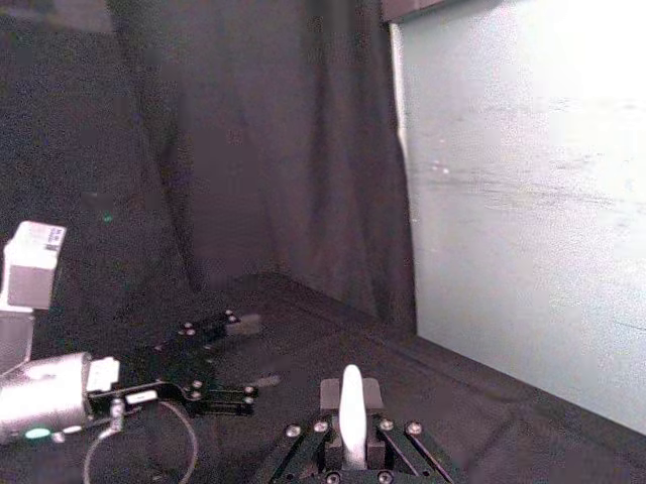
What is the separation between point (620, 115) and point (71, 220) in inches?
33.86

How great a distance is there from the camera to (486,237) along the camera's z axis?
0.771 metres

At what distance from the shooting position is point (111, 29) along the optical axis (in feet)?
2.065

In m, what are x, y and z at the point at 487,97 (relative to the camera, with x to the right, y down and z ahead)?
(0.288, -0.255, 0.692)

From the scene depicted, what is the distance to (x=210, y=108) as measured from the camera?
2.416ft

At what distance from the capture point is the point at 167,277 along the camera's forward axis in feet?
2.573

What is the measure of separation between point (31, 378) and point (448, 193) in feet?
2.393

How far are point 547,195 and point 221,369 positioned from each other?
58.4 cm

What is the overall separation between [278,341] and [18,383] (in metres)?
0.340

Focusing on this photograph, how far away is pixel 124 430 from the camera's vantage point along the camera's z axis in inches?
17.41

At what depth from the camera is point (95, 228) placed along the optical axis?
687mm

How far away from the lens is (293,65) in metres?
0.769

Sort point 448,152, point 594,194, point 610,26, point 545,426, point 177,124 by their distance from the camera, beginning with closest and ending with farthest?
point 545,426, point 610,26, point 594,194, point 177,124, point 448,152

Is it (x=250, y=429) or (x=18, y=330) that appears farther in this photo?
(x=250, y=429)

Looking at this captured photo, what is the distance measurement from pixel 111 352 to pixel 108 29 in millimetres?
516

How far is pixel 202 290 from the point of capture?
2.692 ft

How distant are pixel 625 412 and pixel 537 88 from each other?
1.824 ft

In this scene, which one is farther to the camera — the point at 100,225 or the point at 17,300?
the point at 100,225

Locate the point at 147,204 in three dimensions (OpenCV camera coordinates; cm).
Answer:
(-32.0, -7.0, 72.7)

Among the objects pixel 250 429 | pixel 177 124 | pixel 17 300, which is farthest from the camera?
pixel 177 124

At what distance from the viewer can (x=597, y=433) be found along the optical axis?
36.0 cm

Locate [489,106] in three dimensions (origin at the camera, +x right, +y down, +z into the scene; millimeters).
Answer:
(292, -239, 693)

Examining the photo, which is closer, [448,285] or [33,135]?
[33,135]
